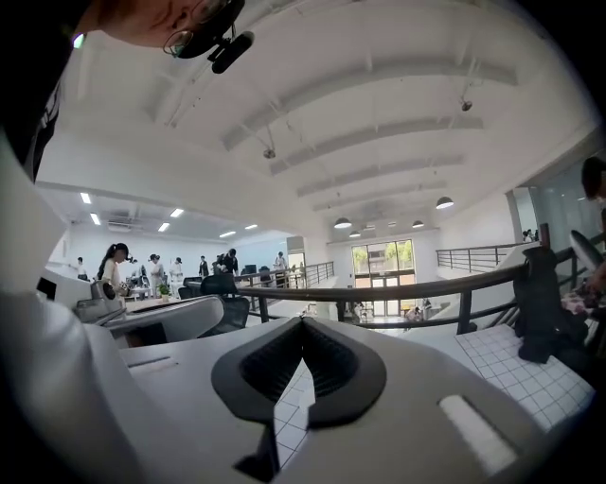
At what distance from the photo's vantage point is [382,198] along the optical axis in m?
5.243

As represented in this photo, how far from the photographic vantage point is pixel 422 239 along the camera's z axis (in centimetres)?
499.7

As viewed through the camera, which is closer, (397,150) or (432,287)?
(432,287)

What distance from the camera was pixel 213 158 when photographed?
2.259 meters

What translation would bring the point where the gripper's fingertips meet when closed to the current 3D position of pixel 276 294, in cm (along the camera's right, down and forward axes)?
(-18.8, 31.7, 90.3)

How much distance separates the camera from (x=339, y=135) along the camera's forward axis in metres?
2.621

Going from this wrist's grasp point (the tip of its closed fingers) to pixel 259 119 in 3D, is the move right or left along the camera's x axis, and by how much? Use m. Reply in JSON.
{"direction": "left", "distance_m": 0.731}

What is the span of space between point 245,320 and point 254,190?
3.075m

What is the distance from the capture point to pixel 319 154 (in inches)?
119.09

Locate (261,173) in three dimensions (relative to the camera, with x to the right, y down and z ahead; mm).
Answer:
(-1077, -1839, 3388)

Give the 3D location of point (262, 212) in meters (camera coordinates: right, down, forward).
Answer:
(-1.026, -0.813, 3.470)

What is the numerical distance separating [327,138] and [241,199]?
2328 mm

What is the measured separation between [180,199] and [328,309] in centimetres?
745.7

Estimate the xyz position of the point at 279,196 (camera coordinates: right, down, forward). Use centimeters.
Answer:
(-72.3, -147.5, 418.9)

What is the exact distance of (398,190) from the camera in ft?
14.726

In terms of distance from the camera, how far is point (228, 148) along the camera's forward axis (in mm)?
2299

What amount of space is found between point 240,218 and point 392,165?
4.425 meters

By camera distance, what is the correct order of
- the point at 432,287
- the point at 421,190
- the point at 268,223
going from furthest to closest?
the point at 421,190 > the point at 268,223 > the point at 432,287

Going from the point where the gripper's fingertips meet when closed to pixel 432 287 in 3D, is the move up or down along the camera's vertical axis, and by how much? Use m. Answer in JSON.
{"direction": "down", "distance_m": 0.173}

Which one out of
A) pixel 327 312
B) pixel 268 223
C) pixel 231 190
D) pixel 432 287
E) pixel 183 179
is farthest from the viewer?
pixel 327 312

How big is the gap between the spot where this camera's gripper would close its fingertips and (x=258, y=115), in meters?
2.937

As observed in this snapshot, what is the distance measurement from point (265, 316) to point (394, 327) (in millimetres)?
949

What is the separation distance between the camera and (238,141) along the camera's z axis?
218.5 cm

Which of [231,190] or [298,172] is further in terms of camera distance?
[298,172]

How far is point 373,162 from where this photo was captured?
136.97 inches

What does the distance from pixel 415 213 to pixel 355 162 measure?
3719 millimetres

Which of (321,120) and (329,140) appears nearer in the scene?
(321,120)
